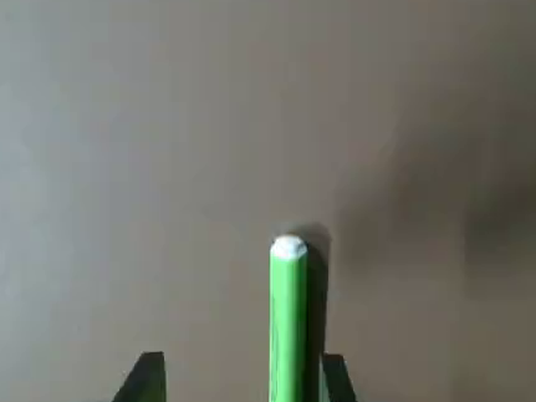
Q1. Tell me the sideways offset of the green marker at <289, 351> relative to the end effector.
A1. About 17 millimeters right, I think.

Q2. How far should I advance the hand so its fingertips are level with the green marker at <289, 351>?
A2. 54 millimeters forward.

